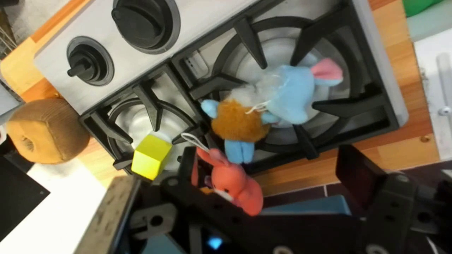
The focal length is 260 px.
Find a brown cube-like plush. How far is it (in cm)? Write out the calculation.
Position in the image: (49, 131)
Opposite edges: (17, 150), (77, 113)
Apparent span = √((77 - 17)² + (150 - 113)²) = 70 px
Actual span ≈ 7.4 cm
Depth = focal length × actual span / apparent span = 260 × 7.4 / 70 = 27.5 cm
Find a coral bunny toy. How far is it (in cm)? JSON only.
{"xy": [231, 178], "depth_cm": 22.9}
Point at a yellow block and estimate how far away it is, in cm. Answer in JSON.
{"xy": [152, 155], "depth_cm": 24.7}
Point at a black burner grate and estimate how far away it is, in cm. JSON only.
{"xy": [300, 137], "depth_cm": 21.2}
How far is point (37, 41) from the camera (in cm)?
26.8
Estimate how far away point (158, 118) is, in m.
0.240
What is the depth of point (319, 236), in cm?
8.2
